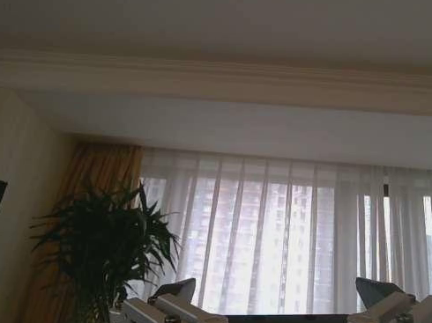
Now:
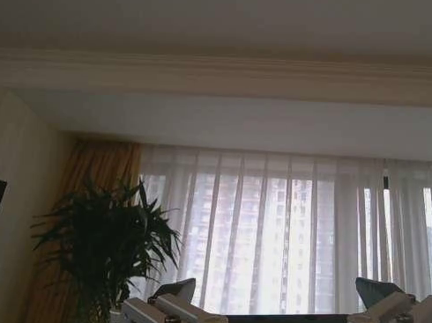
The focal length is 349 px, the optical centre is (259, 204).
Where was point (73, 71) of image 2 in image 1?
[76, 74]
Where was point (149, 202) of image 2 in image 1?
[149, 205]
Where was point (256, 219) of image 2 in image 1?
[255, 224]
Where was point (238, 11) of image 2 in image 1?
[241, 17]
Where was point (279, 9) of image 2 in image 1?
[283, 16]
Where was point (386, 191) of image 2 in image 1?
[386, 198]
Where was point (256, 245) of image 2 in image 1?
[255, 251]
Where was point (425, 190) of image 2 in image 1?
[425, 198]
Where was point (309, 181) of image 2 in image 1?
[310, 187]
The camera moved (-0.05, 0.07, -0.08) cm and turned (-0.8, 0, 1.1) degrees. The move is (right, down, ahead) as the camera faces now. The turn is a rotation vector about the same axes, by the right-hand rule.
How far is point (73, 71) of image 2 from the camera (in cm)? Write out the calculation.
Match in image 1: (76, 74)
Lens distortion: small
Corrected for the turn = (76, 74) rotated by (0.8, 0, -1.1) degrees = (73, 72)
Shift in y = 72 - 71 = 1 px, too small to triangulate
Estimated depth ~ 198.8 cm
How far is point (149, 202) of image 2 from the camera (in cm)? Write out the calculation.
Match in image 1: (149, 205)
Lens distortion: small
Corrected for the turn = (149, 205) rotated by (0.8, 0, -1.1) degrees = (149, 202)
Shift in x = 149 - 149 = 0 px, too small to triangulate
Estimated depth ~ 265.7 cm
